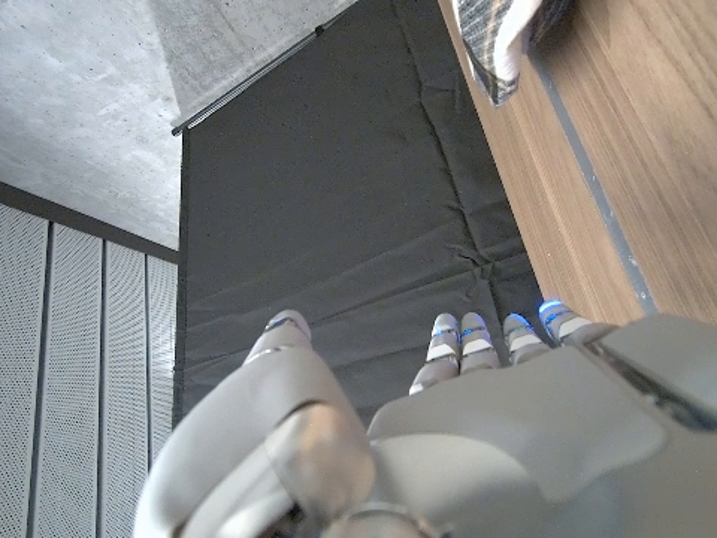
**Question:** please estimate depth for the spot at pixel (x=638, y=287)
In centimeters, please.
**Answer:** That's 21.5 centimeters.

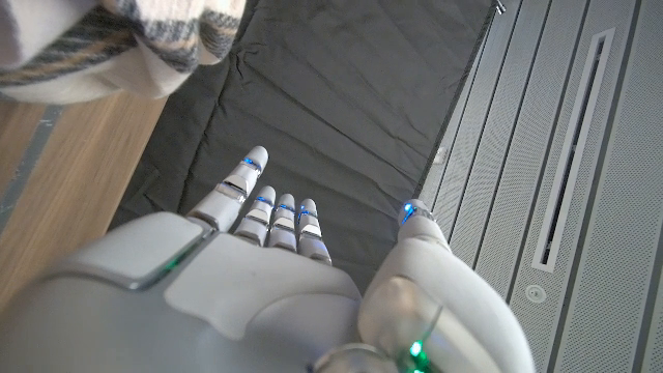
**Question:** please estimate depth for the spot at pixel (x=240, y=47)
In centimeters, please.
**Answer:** That's 56.5 centimeters.

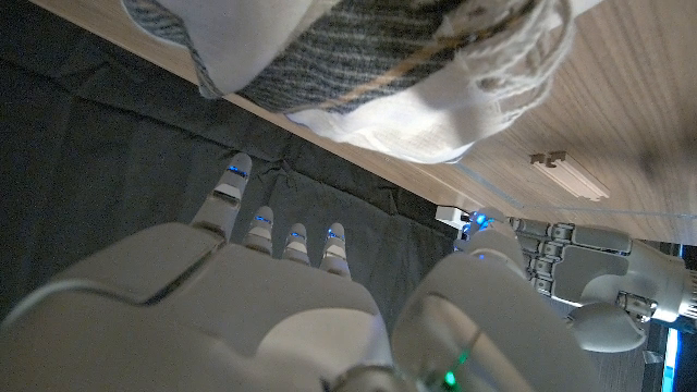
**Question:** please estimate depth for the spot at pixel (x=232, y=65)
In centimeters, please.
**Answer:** That's 12.4 centimeters.

